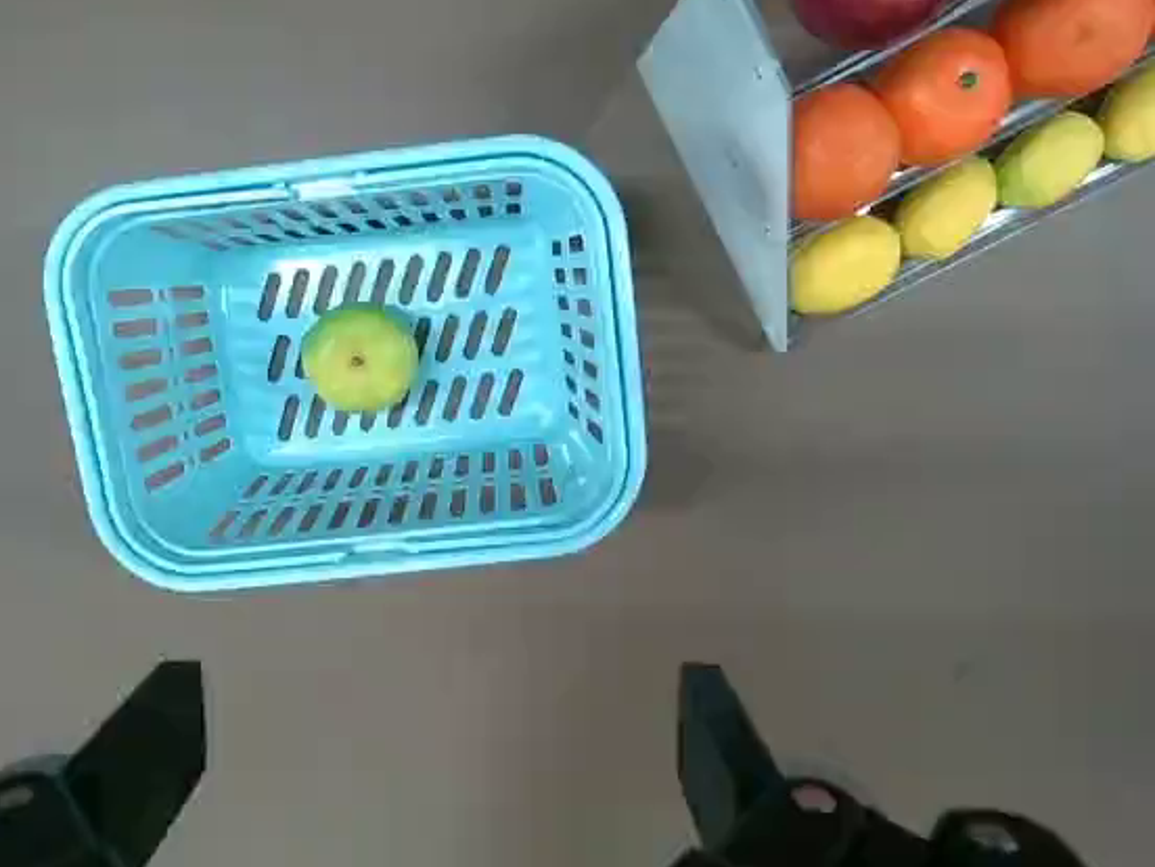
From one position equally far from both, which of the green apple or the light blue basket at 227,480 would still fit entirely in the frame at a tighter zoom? the green apple
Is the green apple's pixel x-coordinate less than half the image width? yes
